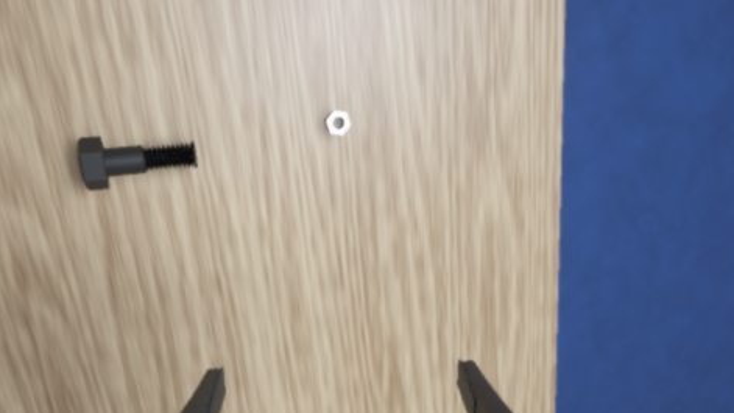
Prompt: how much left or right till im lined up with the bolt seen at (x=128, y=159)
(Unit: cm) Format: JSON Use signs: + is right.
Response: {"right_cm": -8.4}

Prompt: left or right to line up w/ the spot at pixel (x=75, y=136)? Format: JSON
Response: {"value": "left"}

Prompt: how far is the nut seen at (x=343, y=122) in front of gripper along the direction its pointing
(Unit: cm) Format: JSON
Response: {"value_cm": 12.7}

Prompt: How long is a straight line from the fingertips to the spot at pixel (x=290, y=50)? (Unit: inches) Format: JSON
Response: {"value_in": 6.0}

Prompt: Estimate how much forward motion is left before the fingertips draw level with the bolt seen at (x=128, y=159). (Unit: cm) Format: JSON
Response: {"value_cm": 8.7}

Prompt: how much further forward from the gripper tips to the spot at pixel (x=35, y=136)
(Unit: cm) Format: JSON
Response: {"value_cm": 9.2}

